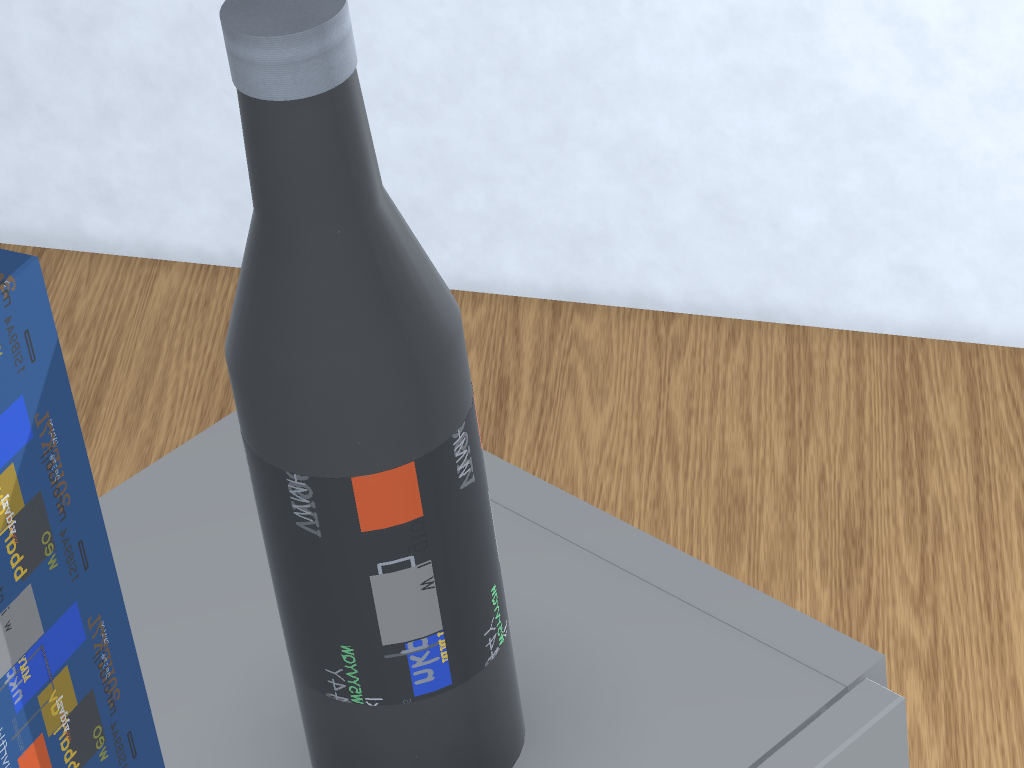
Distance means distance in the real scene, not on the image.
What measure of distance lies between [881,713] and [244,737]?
6.98 inches

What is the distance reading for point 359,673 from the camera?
78.7 cm

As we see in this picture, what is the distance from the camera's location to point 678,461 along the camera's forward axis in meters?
3.561

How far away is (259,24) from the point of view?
70.0cm

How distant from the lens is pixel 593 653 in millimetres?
861

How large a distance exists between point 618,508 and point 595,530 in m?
2.599

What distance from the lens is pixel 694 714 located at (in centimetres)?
83.5

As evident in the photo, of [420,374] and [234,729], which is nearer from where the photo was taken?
[420,374]

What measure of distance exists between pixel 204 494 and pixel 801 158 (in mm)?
2720

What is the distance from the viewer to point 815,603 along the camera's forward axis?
3.322 m

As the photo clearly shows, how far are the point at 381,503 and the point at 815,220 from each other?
293.9 cm

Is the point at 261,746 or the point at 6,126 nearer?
the point at 261,746

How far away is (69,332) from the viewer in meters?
3.941

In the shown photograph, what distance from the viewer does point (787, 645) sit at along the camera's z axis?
853 millimetres

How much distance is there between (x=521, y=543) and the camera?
906mm

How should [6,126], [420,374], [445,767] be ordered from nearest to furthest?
[420,374] < [445,767] < [6,126]

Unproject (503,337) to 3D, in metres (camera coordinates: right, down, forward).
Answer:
(-0.011, -0.058, 3.813)

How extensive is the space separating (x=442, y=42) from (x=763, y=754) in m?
2.923

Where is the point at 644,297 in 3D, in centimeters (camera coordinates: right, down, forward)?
(16.7, -10.9, 381.6)

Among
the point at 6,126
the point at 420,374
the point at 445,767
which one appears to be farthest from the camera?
the point at 6,126

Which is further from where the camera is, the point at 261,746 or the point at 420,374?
the point at 261,746

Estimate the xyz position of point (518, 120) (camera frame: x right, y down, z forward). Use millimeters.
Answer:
(8, -323, 3722)

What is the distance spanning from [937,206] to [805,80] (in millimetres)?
219
